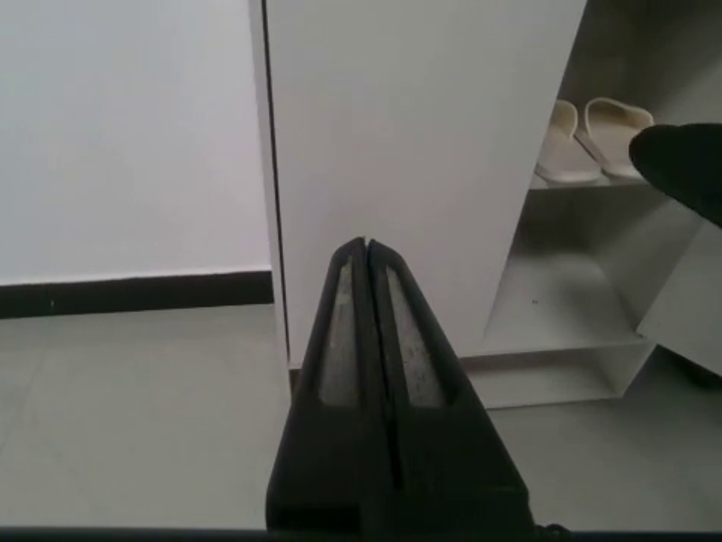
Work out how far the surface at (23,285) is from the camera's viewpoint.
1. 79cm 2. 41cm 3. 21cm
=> 1. 79cm
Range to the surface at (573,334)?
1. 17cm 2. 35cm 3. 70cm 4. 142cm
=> 3. 70cm
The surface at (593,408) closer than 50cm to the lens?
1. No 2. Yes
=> 1. No
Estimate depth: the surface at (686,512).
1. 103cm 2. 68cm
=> 2. 68cm
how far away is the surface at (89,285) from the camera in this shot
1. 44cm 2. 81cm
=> 2. 81cm
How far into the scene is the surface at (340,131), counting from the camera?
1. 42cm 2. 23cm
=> 1. 42cm
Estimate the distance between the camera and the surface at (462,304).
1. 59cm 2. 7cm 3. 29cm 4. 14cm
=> 1. 59cm
